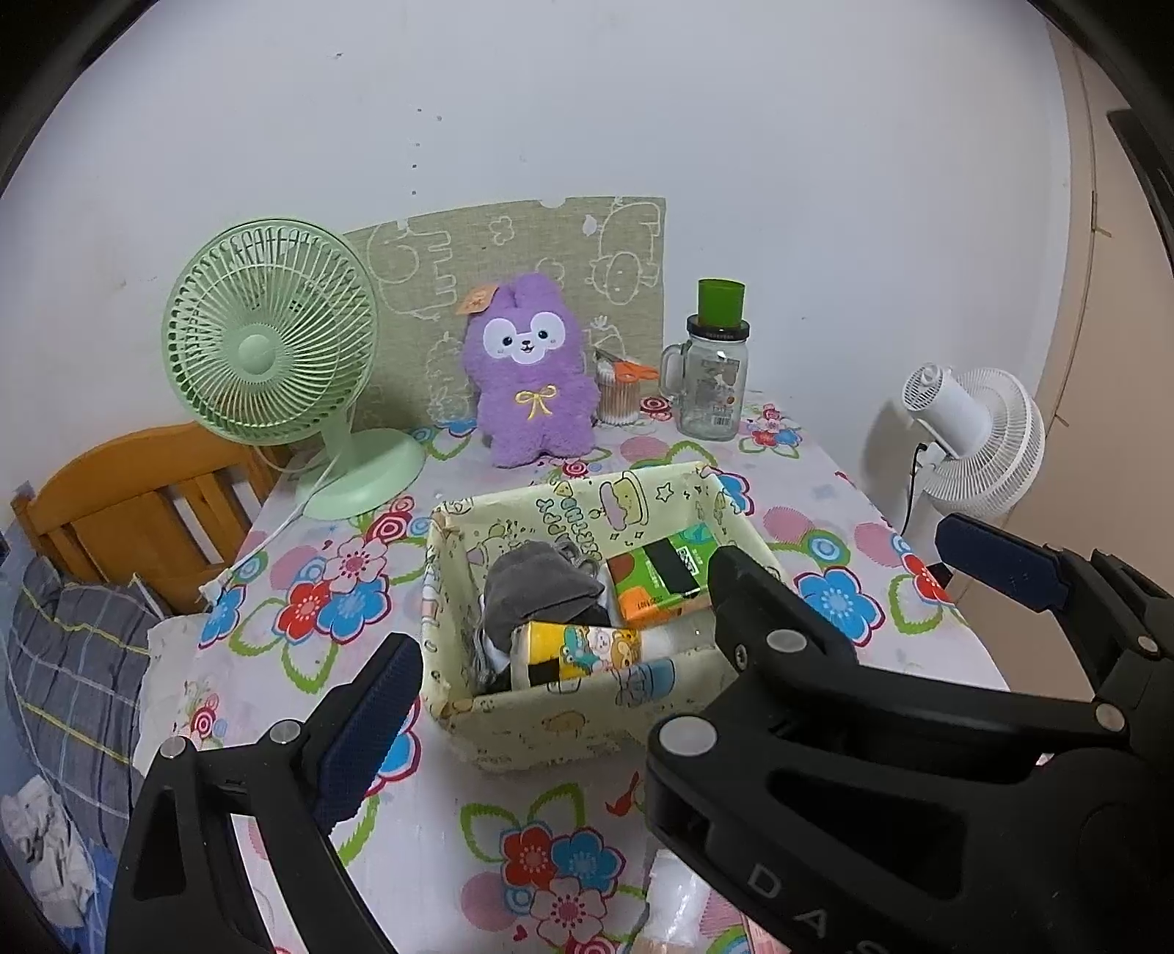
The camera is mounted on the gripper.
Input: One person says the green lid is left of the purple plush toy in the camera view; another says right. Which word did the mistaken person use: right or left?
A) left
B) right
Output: A)
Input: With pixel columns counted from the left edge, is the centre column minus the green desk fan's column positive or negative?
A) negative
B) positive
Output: B)
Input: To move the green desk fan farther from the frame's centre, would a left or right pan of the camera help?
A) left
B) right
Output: B)
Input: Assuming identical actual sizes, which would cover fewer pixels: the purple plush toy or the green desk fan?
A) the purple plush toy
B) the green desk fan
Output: A)
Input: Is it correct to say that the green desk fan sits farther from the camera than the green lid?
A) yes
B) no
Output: B)
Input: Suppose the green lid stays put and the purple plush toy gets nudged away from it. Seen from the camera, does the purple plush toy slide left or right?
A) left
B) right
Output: A)
